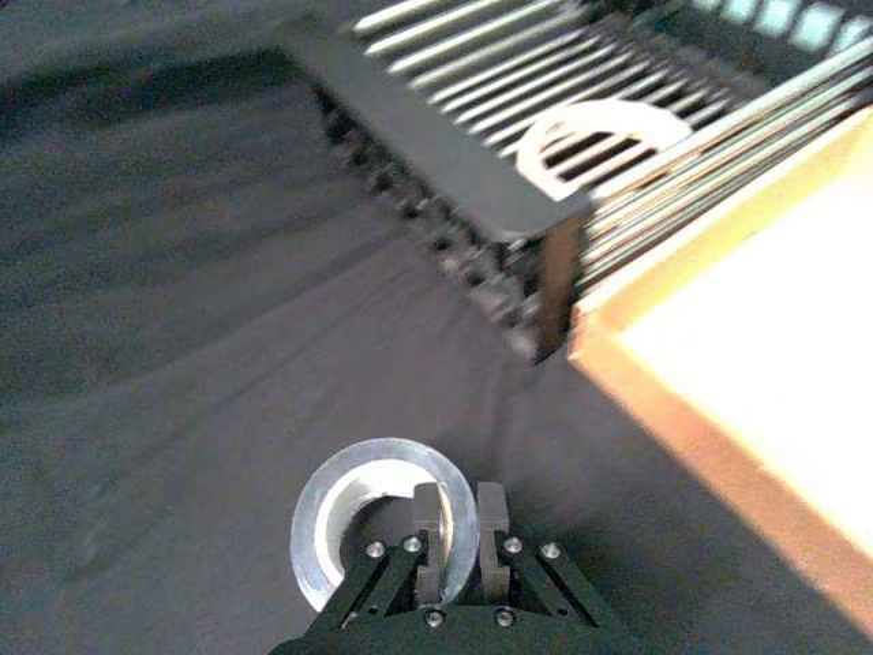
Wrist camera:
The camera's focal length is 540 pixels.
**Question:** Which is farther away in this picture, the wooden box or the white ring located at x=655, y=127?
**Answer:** the white ring

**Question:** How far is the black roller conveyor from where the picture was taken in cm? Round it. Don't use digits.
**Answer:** twenty-three centimetres

